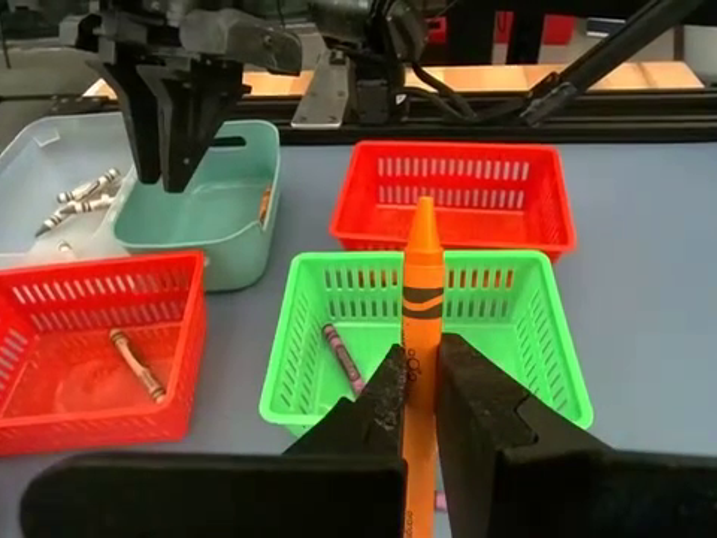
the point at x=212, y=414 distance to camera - 11 in.
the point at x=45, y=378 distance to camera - 12 in.
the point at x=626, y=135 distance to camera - 17 in.
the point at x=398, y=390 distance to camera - 3 in.
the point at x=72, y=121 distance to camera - 17 in.
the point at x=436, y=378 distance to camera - 3 in.
